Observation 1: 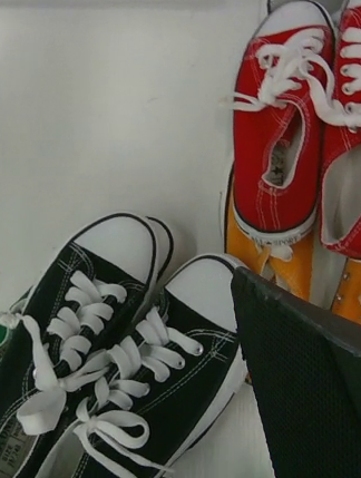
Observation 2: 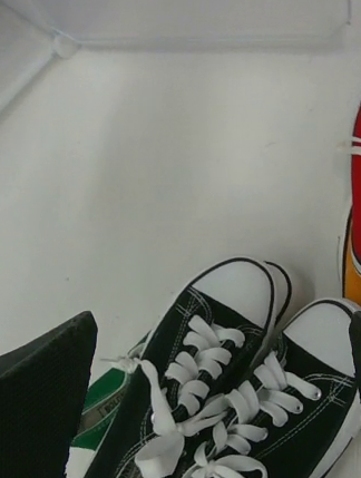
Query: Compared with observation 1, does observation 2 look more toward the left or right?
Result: Left
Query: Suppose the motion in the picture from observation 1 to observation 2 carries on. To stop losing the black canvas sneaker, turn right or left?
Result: Right
